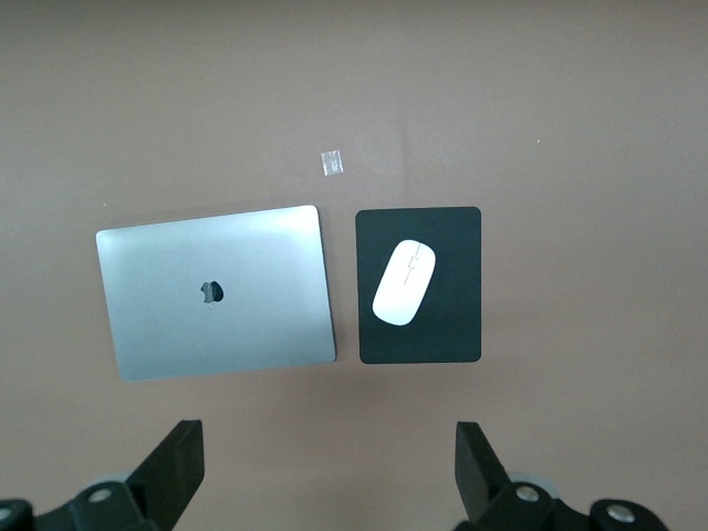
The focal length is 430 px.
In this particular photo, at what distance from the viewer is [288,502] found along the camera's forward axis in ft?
1.997

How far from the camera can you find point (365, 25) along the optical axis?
1.750 ft

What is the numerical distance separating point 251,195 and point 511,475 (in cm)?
52.1

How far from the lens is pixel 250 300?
22.26 inches

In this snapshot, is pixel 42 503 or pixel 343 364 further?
pixel 42 503

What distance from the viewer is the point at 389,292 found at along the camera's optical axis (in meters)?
0.567

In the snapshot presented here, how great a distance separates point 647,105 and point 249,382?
628 mm

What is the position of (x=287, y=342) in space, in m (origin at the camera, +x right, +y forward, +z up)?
(-0.094, 0.570, -0.096)

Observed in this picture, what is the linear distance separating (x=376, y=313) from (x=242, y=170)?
257 mm

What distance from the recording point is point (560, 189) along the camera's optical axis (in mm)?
545

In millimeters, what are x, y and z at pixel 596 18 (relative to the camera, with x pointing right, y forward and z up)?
(293, 520, 309)

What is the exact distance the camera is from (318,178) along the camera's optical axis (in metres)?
0.557

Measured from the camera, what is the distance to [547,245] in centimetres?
55.4

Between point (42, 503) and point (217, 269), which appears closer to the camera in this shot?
point (217, 269)

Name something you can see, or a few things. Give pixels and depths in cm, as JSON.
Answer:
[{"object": "small pale scrap", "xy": [332, 163], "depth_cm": 55.4}]

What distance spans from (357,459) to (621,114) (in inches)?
22.40

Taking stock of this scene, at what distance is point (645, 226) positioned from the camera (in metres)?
0.545

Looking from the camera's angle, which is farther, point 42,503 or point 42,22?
point 42,503
